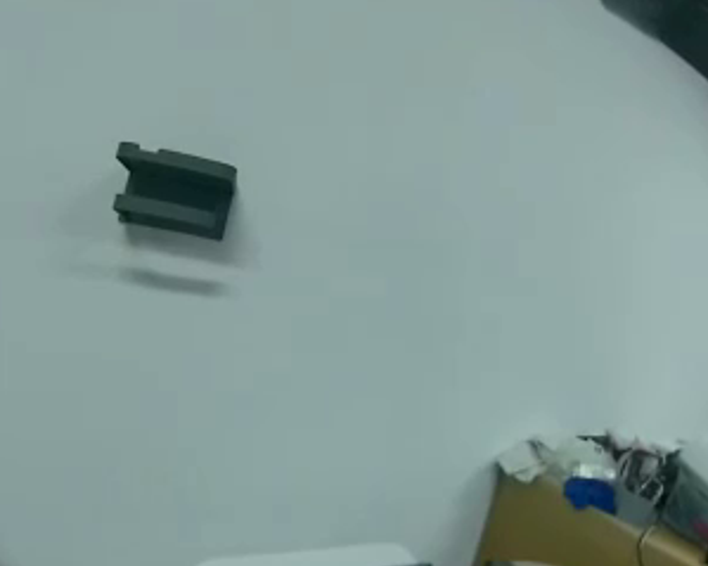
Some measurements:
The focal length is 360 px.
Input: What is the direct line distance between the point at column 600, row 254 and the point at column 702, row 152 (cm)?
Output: 96.6 cm.
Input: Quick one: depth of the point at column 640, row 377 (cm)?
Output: 96.9 cm.
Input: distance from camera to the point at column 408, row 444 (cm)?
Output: 72.2 cm.
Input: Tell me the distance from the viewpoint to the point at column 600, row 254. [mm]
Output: 881 mm.
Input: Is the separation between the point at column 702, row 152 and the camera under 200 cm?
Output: Yep.
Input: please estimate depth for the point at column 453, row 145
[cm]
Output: 74.8 cm.
